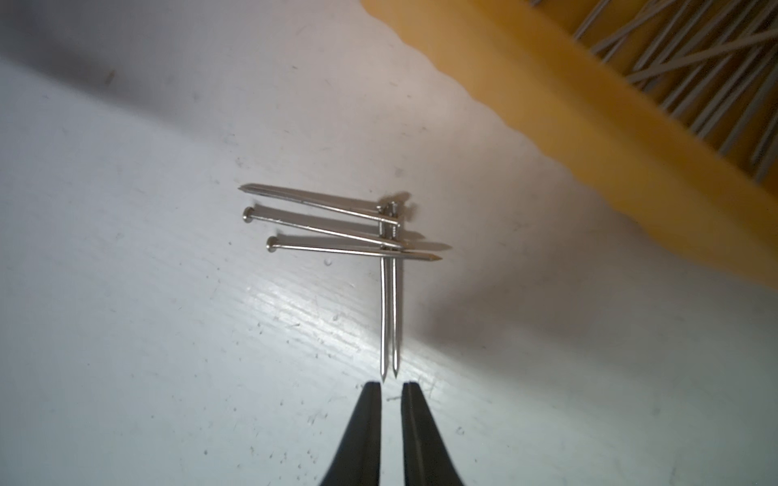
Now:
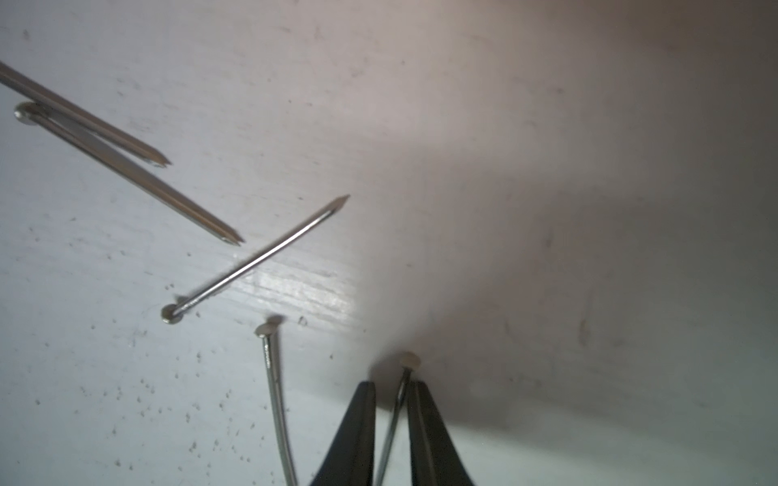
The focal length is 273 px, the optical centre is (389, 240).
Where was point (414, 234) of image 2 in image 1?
[556, 386]
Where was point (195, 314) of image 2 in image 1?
hidden
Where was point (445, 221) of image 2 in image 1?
[580, 382]
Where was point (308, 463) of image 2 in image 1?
out of view
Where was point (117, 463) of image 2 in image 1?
out of view
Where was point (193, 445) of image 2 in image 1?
out of view
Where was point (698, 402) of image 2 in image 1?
out of view
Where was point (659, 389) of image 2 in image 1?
out of view
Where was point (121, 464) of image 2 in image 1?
out of view
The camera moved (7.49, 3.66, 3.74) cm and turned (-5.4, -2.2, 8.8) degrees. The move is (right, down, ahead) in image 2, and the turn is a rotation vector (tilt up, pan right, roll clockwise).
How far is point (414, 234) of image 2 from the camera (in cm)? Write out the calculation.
Same point in image 1: (556, 386)
Lens distortion: small, but non-square pixels can throw off triangulation
Estimated depth: about 8.0 cm
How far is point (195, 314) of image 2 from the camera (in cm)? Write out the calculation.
Same point in image 1: hidden, so can't triangulate
Estimated depth: about 9.5 cm
